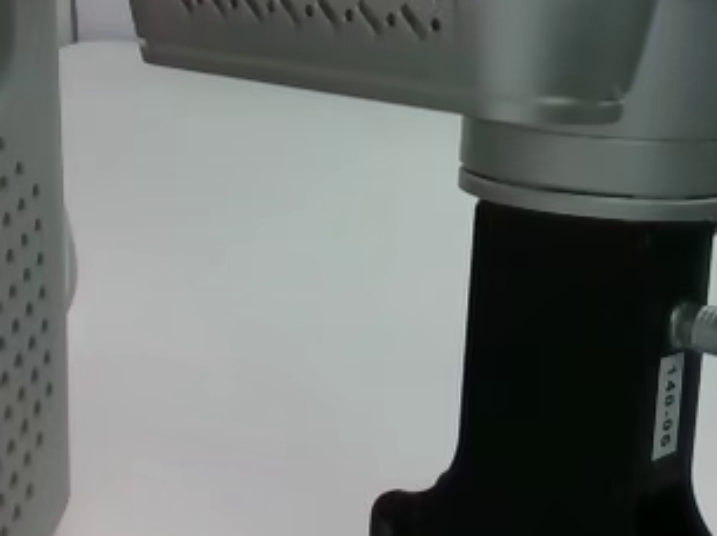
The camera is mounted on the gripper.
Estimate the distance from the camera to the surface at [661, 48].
23.6 cm

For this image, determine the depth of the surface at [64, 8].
92.5 cm

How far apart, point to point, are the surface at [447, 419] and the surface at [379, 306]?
9.0 cm

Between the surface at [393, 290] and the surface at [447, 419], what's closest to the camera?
The surface at [447, 419]

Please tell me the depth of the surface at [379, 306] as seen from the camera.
59.2 cm

